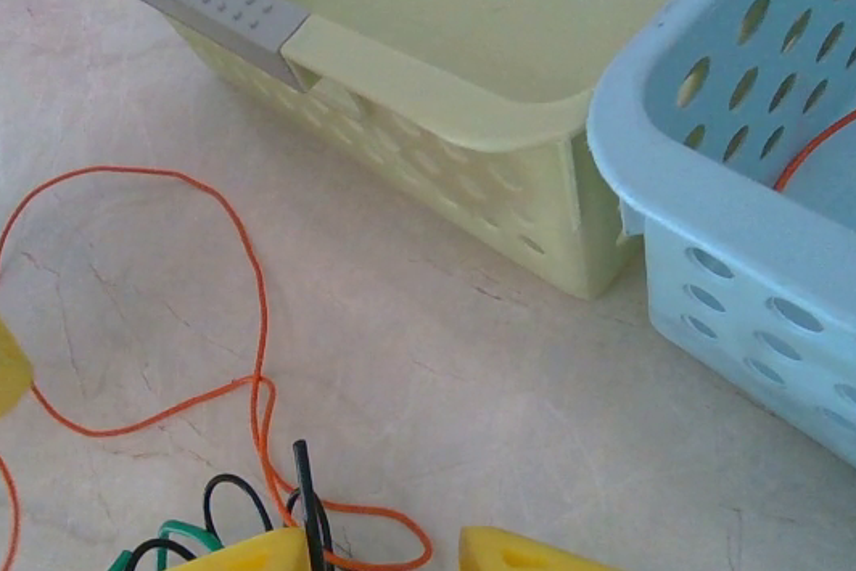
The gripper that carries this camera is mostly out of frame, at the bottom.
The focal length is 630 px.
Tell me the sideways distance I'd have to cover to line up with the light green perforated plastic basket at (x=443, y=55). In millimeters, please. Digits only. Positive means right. 22
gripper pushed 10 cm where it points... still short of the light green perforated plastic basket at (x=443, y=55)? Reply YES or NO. YES
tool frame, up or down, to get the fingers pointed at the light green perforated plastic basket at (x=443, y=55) up
